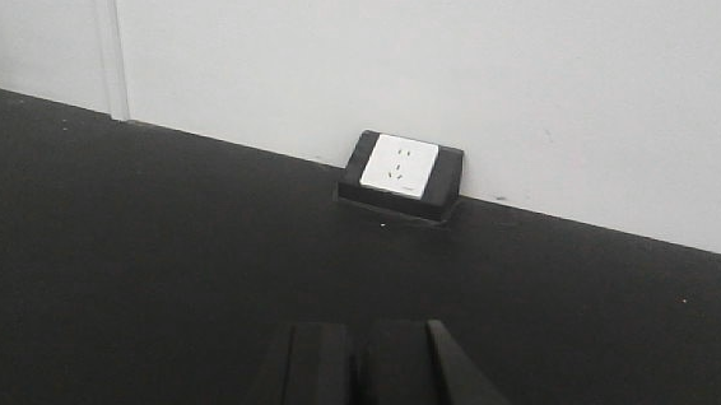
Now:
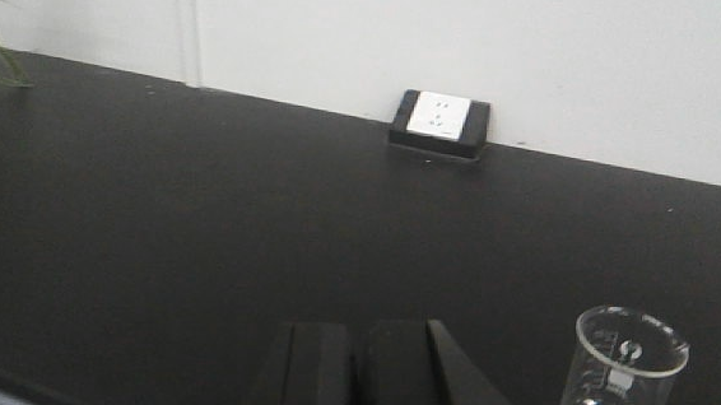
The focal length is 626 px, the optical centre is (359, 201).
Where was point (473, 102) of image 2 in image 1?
[442, 149]
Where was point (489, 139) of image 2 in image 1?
[462, 192]
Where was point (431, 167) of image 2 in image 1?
[385, 234]
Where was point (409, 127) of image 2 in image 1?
[363, 180]
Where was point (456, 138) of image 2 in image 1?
[419, 195]
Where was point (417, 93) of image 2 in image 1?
[375, 136]
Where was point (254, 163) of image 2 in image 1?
[161, 231]
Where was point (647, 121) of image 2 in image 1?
[657, 178]
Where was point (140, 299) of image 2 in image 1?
out of view
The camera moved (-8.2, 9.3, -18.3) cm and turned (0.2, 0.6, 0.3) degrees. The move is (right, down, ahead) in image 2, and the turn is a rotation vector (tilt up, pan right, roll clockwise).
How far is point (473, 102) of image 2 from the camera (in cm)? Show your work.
In image 1: (442, 149)
Lens distortion: small
With the camera's turn undone = (442, 149) rotated by (-0.2, -0.6, -0.3) degrees = (435, 151)
Shift in y = 151 - 102 = 49 px
Pixels from centre = 151 - 201 = -50 px
Depth = (focal length * move down - pixels from centre * move ahead) / shift = (626 * 9.3 - (-50) * (-18.3)) / 49 = (5821.8 - 915) / 49 = 4906.8 / 49 = 100.1 cm
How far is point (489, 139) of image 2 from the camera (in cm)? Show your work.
In image 1: (462, 192)
Lens distortion: small
With the camera's turn undone = (462, 192) rotated by (-0.2, -0.6, -0.3) degrees = (455, 194)
Shift in y = 194 - 139 = 55 px
Pixels from centre = 194 - 201 = -7 px
Depth = (focal length * move down - pixels from centre * move ahead) / shift = (626 * 9.3 - (-7) * (-18.3)) / 55 = (5821.8 - 128.1) / 55 = 5693.7 / 55 = 103.5 cm
